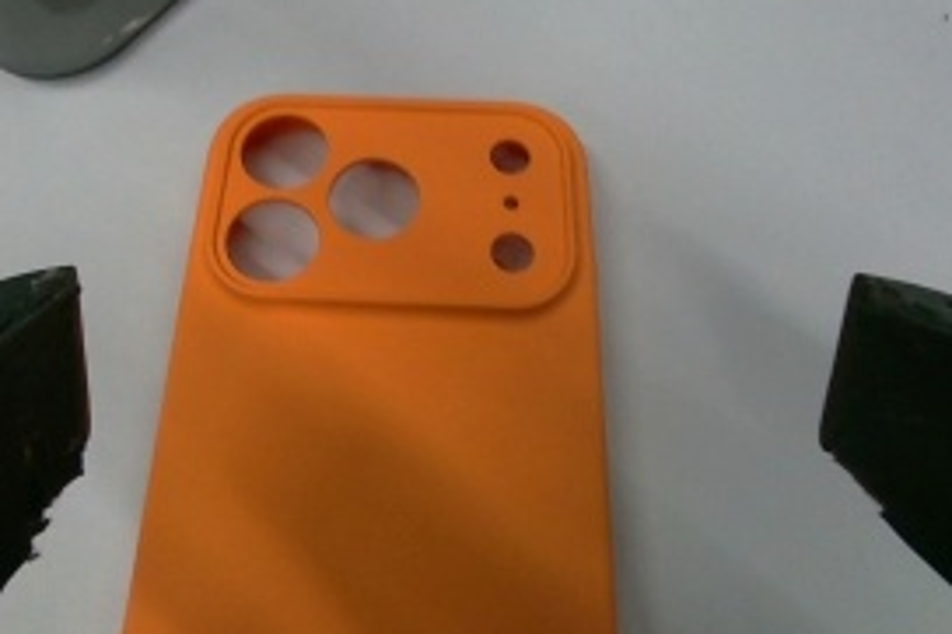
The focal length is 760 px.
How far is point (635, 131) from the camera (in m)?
0.16
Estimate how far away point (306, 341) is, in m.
0.13
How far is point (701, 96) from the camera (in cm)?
16.6
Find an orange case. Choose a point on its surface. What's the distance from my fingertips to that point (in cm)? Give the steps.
Where the fingertips would meet: pixel (436, 278), depth ≈ 11.2 cm
Orange case: pixel (407, 394), depth ≈ 12.8 cm
Forward = object depth − fingertip depth = 12.8 − 11.2 = 1.6 cm
Right of the fingertips ≈ -0.4 cm
Down from the fingertips ≈ 2.0 cm
Straight-line distance = √(forward² + right² + down²) = √(1.6² + (-0.4)² + 2.0²) = 2.6 cm
